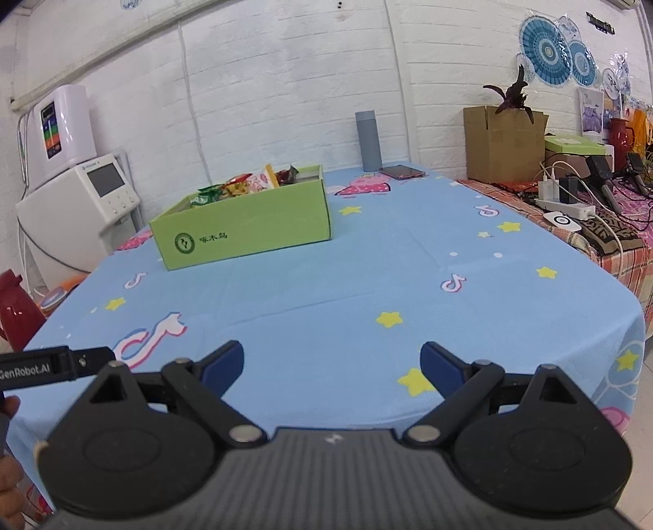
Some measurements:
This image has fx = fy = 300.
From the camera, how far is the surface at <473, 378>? Roughly 7.9 cm.
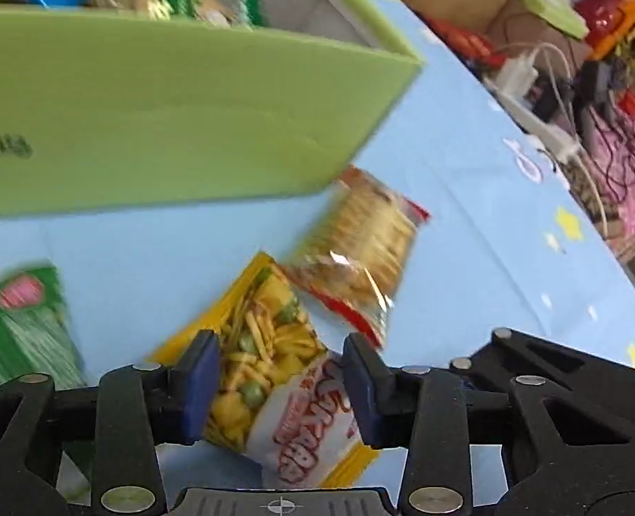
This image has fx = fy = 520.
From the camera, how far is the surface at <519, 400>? Roughly 9.1 cm.
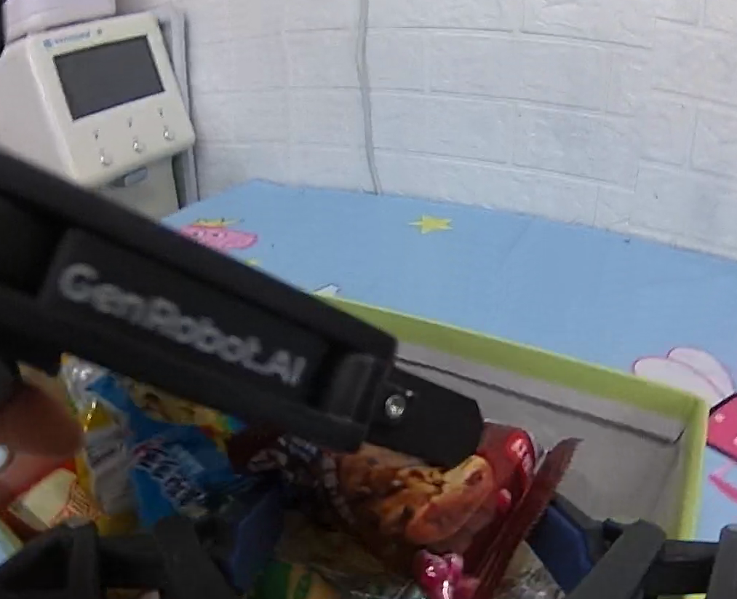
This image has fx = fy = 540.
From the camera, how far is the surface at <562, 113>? Roughly 52.5 cm.
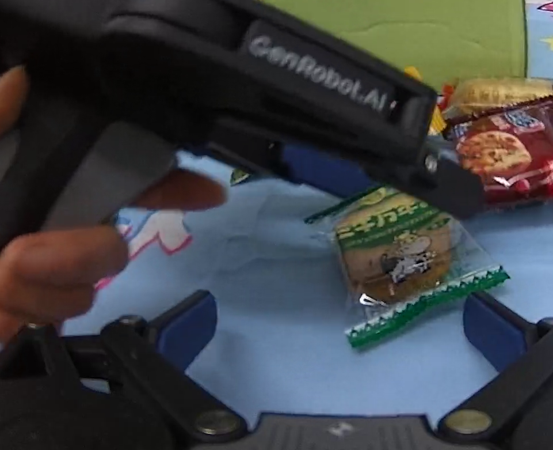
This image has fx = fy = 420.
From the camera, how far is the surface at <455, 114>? Roughly 22.6 cm.
